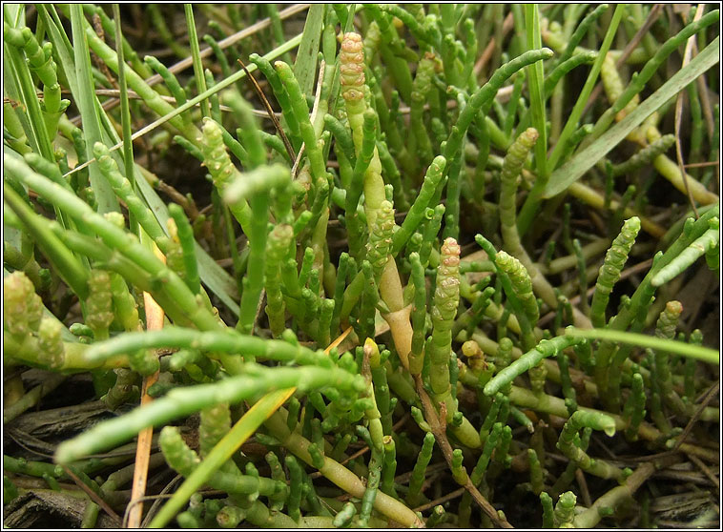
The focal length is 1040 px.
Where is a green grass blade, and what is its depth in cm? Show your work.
Position in the image: (536, 90)
Opposite edges: (530, 4), (542, 181)
Span in the image = sqrt((542 - 530)**2 + (181 - 4)**2) = 177 px
True span ~ 4.2 cm
Depth = focal length * true span / span in the image = 1040 * 4.2 / 177 = 24.7 cm
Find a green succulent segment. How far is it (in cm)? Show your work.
Position in the image: (444, 317)
Opposite edges: (438, 400), (451, 238)
Span in the image = sqrt((451 - 438)**2 + (400 - 238)**2) = 163 px
True span ~ 3.2 cm
Depth = focal length * true span / span in the image = 1040 * 3.2 / 163 = 20.4 cm
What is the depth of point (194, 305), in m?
0.185
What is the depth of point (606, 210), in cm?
28.5
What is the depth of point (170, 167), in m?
0.303
